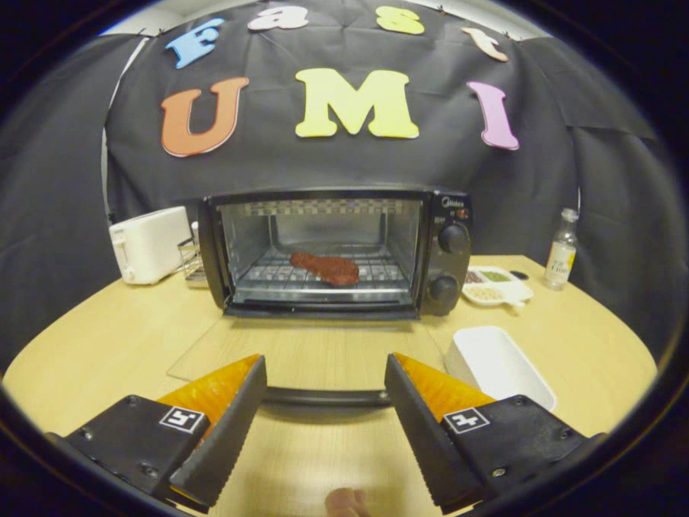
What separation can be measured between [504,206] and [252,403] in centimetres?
87.4

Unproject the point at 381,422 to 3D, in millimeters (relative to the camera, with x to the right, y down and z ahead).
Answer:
(36, 168, 169)

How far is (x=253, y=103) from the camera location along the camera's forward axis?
0.545 meters

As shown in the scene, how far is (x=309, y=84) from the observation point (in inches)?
21.42

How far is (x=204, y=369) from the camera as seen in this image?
8.63 inches

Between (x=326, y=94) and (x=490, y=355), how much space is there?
788mm

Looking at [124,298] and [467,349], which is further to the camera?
[124,298]

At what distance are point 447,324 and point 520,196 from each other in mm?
685

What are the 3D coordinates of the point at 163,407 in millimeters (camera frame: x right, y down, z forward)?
(-70, 67, 56)

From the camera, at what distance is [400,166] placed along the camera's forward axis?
2.096ft

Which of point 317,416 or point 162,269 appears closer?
point 317,416

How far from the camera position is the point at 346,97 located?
0.568 metres

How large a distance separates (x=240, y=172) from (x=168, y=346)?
0.561 metres

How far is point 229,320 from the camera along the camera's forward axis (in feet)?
1.055

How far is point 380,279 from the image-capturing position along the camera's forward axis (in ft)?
1.204

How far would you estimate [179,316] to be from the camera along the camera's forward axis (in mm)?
317

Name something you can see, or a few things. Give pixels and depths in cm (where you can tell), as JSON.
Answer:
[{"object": "white divided dish", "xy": [496, 285], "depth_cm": 39.9}, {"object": "white rectangular tray", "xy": [496, 361], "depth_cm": 20.9}, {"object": "upright clear bottle", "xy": [561, 249]}, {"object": "wooden table", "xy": [102, 343]}, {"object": "toaster oven", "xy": [334, 252]}, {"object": "white pop-up toaster", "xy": [149, 244], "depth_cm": 39.8}]

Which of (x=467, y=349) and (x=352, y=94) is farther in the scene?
(x=352, y=94)
